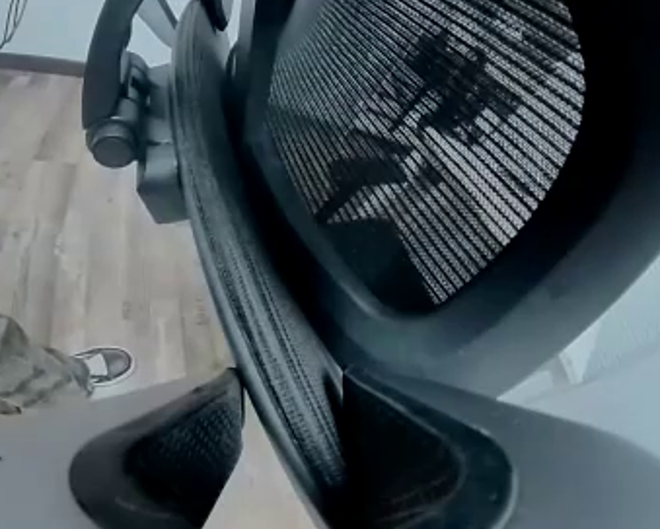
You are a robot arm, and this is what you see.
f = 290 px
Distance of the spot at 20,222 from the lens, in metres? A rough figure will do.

0.67 m

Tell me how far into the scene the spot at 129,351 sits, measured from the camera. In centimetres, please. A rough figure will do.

75 cm

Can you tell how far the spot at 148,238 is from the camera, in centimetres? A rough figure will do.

95 cm

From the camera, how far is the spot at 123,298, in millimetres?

808 mm

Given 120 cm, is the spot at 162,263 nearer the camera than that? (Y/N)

Y

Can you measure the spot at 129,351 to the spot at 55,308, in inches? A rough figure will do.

10 in

